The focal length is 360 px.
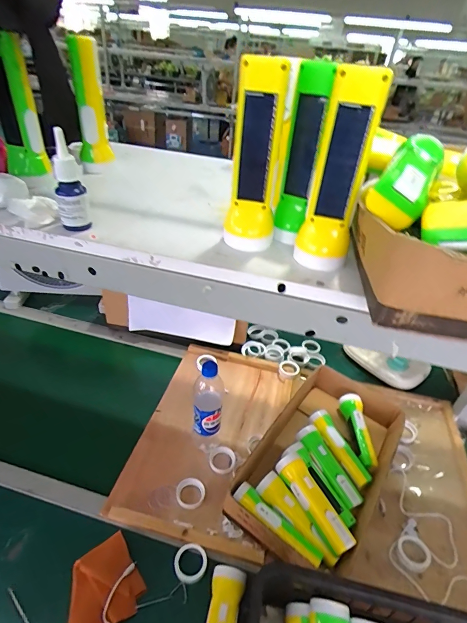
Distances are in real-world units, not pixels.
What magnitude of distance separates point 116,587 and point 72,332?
0.67 m

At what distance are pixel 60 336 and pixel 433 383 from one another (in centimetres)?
106.3

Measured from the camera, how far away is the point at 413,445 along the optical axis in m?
0.83

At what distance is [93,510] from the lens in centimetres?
66.2

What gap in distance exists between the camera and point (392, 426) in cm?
83.9

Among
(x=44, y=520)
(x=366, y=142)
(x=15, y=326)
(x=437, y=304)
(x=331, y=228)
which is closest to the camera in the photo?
(x=437, y=304)

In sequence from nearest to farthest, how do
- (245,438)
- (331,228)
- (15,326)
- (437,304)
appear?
(437,304)
(331,228)
(245,438)
(15,326)

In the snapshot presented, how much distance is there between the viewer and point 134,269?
0.38 metres

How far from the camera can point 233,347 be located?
1025 millimetres

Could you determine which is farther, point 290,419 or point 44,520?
point 290,419

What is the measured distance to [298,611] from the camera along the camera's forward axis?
1.713 ft

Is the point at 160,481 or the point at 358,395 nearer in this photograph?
the point at 160,481

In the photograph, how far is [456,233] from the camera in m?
0.25

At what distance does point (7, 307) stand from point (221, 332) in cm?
65.6

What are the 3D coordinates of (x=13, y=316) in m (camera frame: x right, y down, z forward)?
(-0.652, 0.015, 1.070)

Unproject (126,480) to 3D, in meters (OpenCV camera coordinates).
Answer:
(-0.212, 0.333, 0.711)

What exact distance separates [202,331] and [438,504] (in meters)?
0.65

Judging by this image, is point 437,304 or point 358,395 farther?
point 358,395

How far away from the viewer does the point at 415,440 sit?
84.0cm

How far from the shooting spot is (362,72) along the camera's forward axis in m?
0.27

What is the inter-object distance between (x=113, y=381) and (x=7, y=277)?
42.8cm

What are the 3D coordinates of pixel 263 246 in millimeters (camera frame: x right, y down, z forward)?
(31, -69, 383)

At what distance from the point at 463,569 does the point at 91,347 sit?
973 mm
